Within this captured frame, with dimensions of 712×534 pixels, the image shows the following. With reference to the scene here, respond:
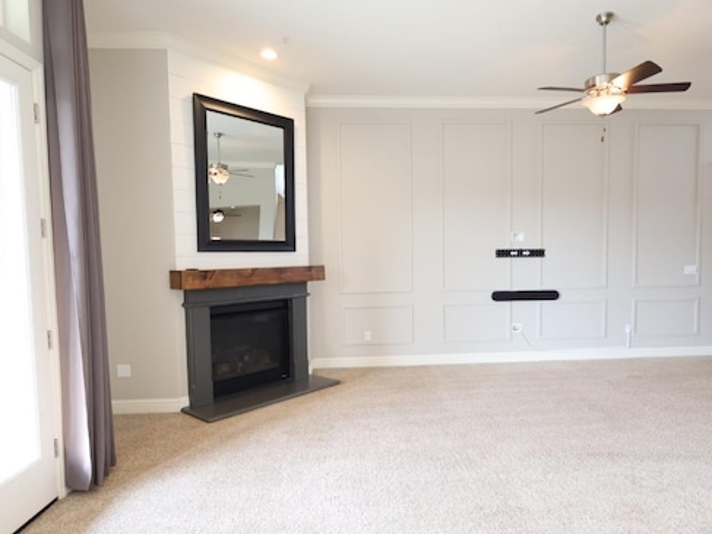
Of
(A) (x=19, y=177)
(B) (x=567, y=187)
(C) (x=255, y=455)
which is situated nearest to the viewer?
(A) (x=19, y=177)

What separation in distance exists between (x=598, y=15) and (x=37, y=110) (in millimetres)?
3550

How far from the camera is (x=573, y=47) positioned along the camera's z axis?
12.6 ft

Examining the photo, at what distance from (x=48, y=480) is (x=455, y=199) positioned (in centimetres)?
426

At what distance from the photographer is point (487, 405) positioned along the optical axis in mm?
3751

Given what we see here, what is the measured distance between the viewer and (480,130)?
520cm

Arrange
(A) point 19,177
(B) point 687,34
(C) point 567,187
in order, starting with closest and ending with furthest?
1. (A) point 19,177
2. (B) point 687,34
3. (C) point 567,187

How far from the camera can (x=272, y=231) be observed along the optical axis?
4375 mm

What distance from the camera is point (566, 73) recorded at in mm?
4412

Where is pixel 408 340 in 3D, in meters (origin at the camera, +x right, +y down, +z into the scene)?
(0.60, 0.83, 5.21)

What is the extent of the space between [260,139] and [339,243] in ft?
4.59

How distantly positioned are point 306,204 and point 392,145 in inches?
49.0

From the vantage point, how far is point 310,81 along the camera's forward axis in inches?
182

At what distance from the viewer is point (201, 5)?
3.29 m

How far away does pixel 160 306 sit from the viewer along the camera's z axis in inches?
150

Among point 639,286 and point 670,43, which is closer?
point 670,43

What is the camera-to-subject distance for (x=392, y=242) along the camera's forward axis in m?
5.19

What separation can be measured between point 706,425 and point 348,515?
273 cm

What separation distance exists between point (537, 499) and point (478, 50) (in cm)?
343

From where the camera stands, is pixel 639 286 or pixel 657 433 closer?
pixel 657 433

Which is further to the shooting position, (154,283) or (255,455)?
(154,283)

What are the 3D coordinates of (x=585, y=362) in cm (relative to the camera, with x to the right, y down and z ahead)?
(260, 108, 510)

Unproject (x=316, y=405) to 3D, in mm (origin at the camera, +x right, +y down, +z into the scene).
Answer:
(-321, 1159, 3878)
